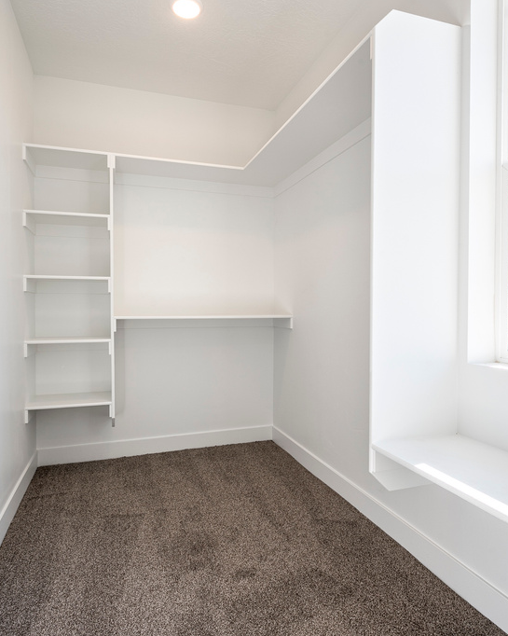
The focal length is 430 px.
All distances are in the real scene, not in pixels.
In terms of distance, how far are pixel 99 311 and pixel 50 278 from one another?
1.64 feet

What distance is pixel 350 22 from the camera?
7.62 feet

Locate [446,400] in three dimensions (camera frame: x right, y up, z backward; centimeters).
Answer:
(72, -31, -161)

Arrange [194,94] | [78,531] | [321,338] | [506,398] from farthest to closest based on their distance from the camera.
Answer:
[194,94] → [321,338] → [78,531] → [506,398]

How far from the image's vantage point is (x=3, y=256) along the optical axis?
82.0 inches

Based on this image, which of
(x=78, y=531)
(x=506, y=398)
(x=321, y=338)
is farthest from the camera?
(x=321, y=338)

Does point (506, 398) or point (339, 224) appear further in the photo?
point (339, 224)

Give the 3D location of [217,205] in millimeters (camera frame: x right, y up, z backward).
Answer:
(-277, 862, -3329)

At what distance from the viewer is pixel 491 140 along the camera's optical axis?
1.58m

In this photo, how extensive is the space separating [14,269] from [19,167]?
59 centimetres

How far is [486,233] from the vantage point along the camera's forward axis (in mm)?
1584

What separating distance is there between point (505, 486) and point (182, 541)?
1.44 m

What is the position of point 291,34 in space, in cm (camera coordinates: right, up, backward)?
(21, 161, -247)

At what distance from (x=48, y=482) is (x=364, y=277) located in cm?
225

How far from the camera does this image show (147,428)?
10.6 feet

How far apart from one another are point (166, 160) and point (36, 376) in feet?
5.48

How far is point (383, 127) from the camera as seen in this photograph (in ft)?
4.86

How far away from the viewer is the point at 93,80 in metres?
3.04

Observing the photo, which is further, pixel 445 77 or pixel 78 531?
pixel 78 531

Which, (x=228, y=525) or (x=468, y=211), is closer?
(x=468, y=211)

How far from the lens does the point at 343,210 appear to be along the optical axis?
95.4 inches

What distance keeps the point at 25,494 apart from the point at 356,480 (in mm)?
1871

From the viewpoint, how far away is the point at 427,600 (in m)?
1.56
